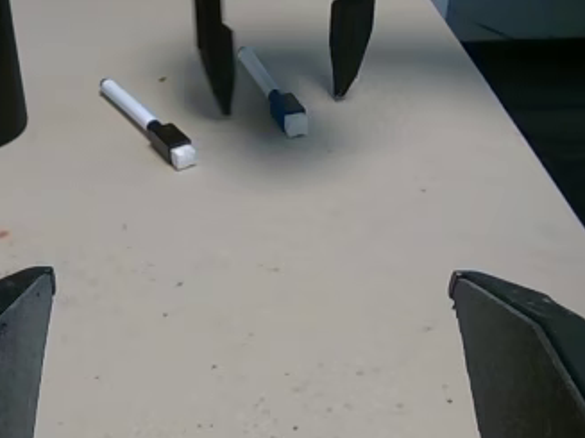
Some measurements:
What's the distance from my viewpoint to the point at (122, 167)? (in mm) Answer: Its depth is about 344 mm.
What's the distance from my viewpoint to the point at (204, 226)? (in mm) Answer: Its depth is about 303 mm.
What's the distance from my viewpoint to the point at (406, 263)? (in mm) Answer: Its depth is about 283 mm.
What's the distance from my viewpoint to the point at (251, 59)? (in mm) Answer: Its depth is about 437 mm.
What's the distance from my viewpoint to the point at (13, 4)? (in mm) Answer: Its depth is about 561 mm.
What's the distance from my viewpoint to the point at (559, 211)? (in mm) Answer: Its depth is about 311 mm.
